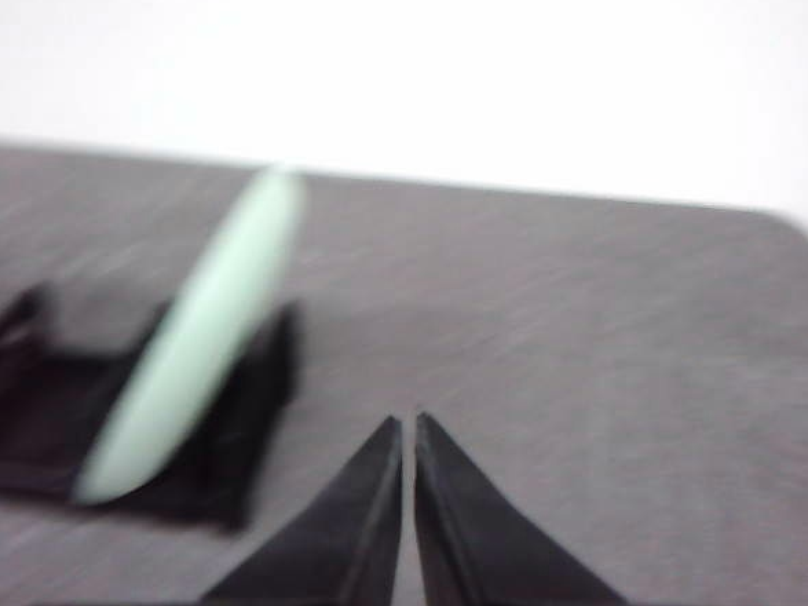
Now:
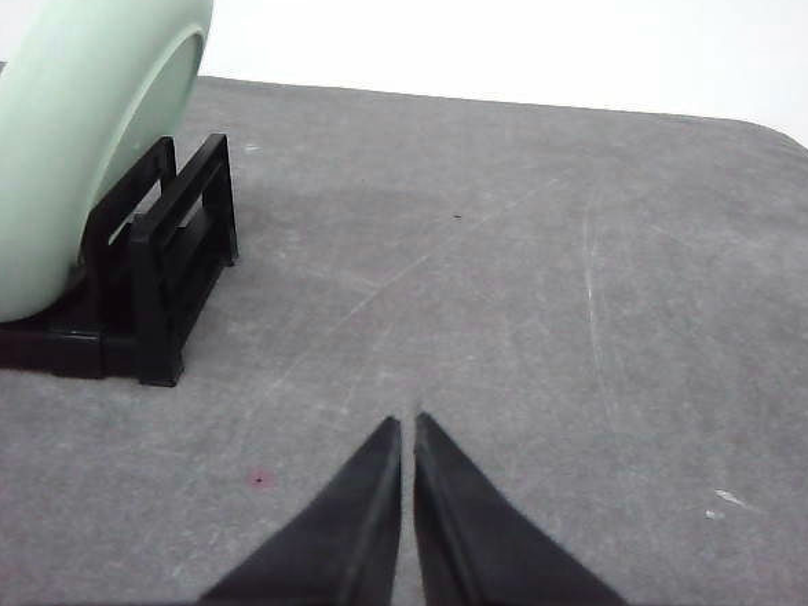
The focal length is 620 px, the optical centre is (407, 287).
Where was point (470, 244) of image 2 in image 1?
[496, 373]
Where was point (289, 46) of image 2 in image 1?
[346, 143]
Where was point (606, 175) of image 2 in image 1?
[627, 287]
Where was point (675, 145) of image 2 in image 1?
[697, 247]
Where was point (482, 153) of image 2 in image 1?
[515, 260]
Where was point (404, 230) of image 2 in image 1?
[440, 356]
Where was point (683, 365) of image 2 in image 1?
[668, 515]
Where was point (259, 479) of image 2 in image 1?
out of view
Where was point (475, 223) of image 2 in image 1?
[502, 348]
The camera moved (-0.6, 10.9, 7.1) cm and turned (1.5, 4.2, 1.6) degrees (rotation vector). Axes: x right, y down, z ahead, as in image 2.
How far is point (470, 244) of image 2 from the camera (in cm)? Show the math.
Match in image 1: (496, 373)
Lens distortion: small
With the camera's turn undone = (496, 373) rotated by (-1.5, -4.2, -1.6) degrees = (453, 387)
Parallax in y = 387 − 244 = 143 px
Pixels from centre = 387 − 287 = 100 px
Depth = (focal length × move down − pixels from centre × move ahead) ÷ parallax = (620 × 10.9 − 100 × 7.1) ÷ 143 = (6758 − 710) ÷ 143 = 6048 ÷ 143 = 42.3 cm
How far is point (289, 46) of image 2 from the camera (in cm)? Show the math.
Match in image 1: (346, 143)
Lens distortion: small
With the camera's turn undone = (346, 143) rotated by (-1.5, -4.2, -1.6) degrees = (296, 161)
Parallax in y = 161 − 46 = 115 px
Pixels from centre = 161 − 287 = -126 px
Depth = (focal length × move down − pixels from centre × move ahead) ÷ parallax = (620 × 10.9 − (-126) × 7.1) ÷ 115 = (6758 − (-894.6)) ÷ 115 = 7652.6 ÷ 115 = 66.5 cm
